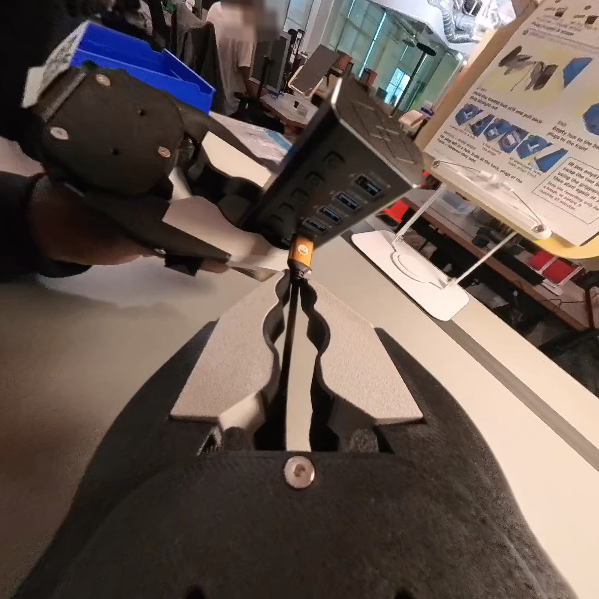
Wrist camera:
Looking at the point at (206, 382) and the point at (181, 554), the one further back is the point at (206, 382).
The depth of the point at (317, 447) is 20.3 centimeters.
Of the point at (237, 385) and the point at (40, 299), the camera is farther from the point at (40, 299).
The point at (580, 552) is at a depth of 22.5 centimeters.
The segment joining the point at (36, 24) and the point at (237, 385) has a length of 12.4 centimeters.
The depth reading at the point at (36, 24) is 7.6 centimeters.
